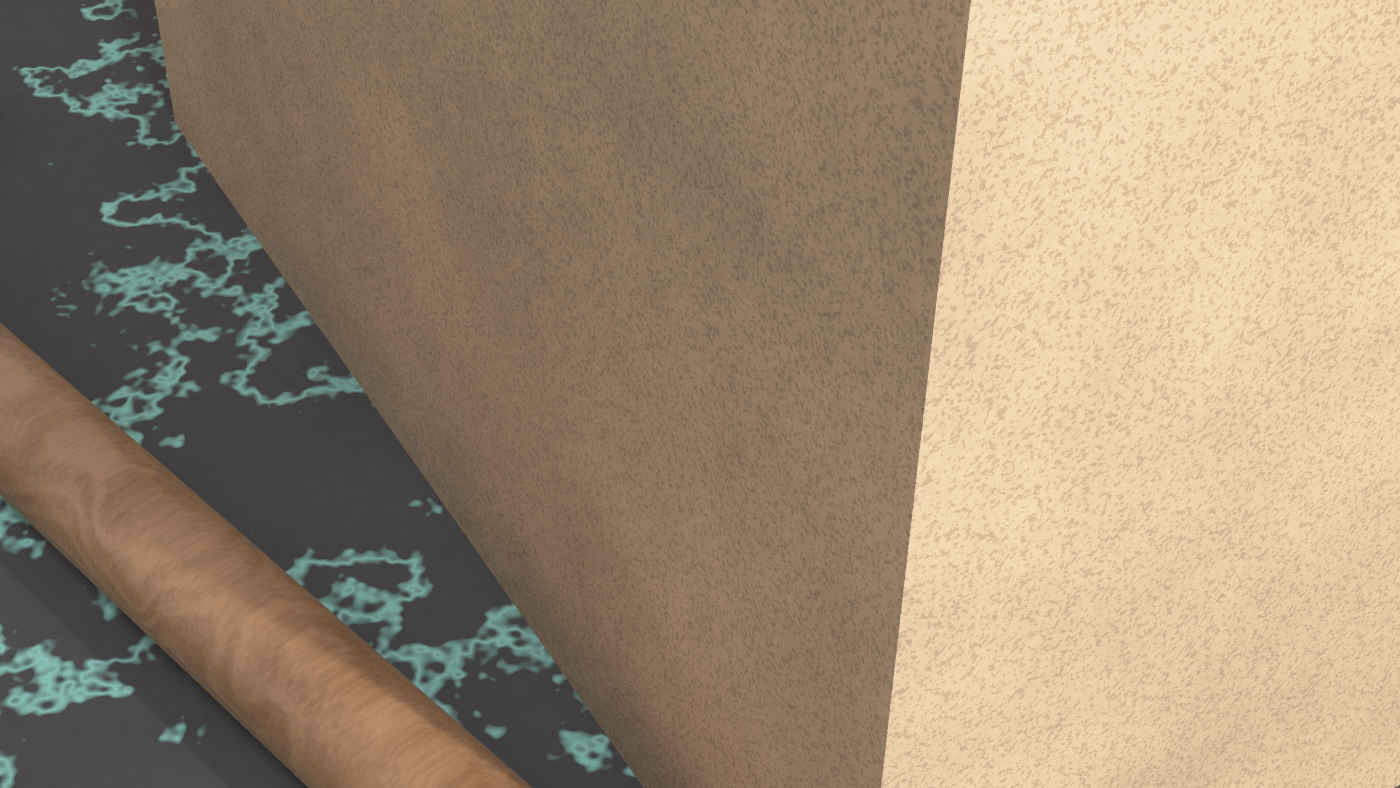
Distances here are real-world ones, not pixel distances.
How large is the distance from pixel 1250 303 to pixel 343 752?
0.173 m

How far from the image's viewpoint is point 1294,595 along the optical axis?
33.2 centimetres

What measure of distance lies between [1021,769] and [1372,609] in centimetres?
6.9

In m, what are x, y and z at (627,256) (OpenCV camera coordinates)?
(-0.010, -0.020, 0.319)

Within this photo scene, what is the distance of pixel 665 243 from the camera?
1.003ft

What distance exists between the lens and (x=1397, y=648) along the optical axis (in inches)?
14.26

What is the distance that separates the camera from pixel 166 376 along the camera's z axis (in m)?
0.473

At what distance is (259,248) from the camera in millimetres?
507

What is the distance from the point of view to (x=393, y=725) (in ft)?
1.215

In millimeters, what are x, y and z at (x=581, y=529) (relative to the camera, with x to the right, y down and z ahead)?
(-20, 23, 377)

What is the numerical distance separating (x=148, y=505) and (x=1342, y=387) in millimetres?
217

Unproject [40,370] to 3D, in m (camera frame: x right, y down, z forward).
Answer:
(-0.130, -0.005, 0.438)

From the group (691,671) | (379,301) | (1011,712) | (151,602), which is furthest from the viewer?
(379,301)

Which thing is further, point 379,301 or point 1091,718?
point 379,301

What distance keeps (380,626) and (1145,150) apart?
8.53 inches

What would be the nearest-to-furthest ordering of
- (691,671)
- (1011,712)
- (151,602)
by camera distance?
(1011,712) < (691,671) < (151,602)

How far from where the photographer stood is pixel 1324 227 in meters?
0.277

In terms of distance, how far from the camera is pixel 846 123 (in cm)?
25.0

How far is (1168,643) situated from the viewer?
0.321 m

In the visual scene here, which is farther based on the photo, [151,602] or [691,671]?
[151,602]

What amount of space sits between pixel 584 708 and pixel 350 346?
10.5 centimetres

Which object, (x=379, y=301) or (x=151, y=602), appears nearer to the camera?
(x=151, y=602)

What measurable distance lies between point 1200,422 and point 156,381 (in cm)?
25.7
